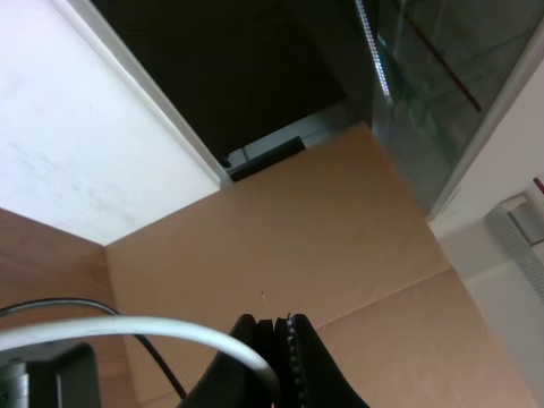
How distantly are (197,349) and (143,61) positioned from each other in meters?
0.62

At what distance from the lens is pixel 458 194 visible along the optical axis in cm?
201.5

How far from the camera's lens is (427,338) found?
2.457 feet

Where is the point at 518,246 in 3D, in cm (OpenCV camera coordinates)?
(183.3, 31.7, 270.9)

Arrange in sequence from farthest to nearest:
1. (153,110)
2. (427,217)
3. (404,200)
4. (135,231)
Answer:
(427,217) → (135,231) → (404,200) → (153,110)

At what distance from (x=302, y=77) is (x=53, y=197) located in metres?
0.58

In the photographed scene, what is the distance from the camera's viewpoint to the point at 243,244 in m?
0.90

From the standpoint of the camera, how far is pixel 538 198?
2462mm

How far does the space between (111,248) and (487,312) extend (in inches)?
110.15

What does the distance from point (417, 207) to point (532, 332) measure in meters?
2.55

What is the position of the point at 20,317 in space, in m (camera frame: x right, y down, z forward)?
(-0.433, 0.196, 0.630)

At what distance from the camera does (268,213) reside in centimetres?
90.6

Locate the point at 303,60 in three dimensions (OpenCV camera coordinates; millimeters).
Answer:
(66, -306, 784)

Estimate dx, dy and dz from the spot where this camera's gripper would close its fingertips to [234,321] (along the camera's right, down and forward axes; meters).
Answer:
(-0.087, 0.236, 0.752)

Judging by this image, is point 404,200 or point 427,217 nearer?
point 404,200

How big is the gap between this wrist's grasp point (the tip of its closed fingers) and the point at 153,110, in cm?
61.4

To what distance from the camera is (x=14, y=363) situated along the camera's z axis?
19.3 cm

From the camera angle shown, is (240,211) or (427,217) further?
(427,217)

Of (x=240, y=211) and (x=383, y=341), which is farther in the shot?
(x=240, y=211)

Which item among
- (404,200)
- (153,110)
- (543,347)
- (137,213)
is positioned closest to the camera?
(153,110)

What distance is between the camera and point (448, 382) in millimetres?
718

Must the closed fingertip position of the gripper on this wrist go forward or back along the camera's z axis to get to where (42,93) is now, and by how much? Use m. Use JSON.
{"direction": "forward", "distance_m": 0.431}

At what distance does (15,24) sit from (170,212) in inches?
23.10

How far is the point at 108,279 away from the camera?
94.0cm

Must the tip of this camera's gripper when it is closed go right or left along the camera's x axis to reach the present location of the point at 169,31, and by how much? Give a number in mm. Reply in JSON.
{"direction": "left", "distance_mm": 166}

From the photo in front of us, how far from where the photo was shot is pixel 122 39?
570 mm

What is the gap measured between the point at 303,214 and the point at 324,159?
0.15 metres
